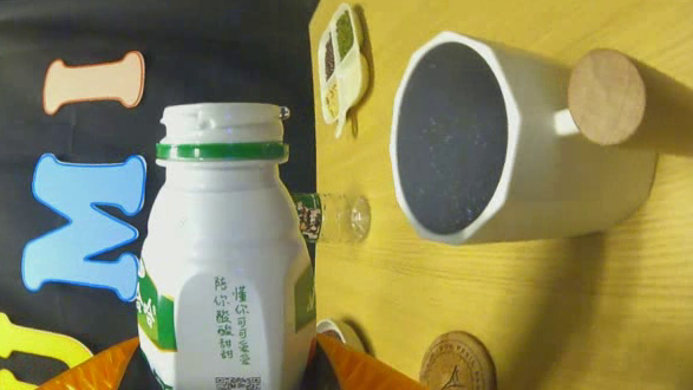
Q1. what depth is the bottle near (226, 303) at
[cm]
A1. approximately 9.7 cm

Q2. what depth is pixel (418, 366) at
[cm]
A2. approximately 27.0 cm

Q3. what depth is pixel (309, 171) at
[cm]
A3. approximately 83.4 cm

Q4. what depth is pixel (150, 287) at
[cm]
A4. approximately 9.7 cm

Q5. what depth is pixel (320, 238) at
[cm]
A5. approximately 41.4 cm

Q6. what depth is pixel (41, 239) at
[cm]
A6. approximately 63.8 cm

